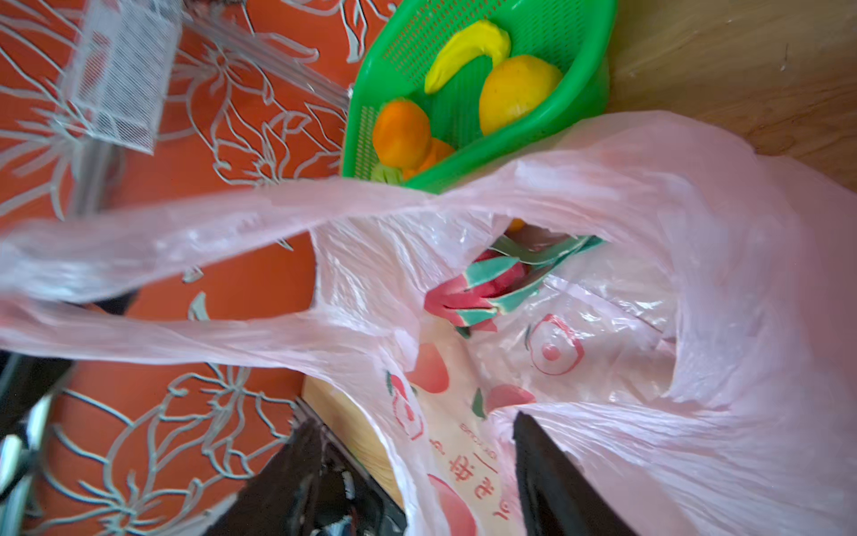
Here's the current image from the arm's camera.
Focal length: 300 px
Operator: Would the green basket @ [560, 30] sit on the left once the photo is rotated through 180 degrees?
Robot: yes
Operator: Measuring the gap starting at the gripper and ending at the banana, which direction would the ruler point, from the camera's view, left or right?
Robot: right
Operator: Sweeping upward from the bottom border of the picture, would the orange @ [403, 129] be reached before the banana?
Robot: yes
